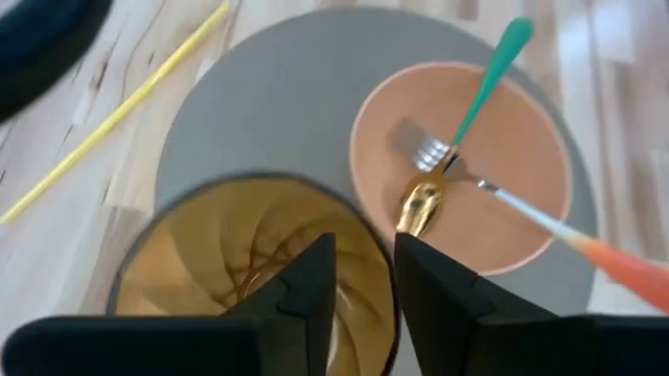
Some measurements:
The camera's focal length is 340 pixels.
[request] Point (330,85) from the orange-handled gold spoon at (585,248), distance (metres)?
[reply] 0.235
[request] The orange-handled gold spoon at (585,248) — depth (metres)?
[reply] 0.200
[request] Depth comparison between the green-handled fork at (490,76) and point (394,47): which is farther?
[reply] point (394,47)
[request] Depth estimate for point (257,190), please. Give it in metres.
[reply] 0.115
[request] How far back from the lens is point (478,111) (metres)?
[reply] 0.257
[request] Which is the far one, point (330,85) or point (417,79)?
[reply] point (330,85)
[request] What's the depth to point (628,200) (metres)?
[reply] 0.311
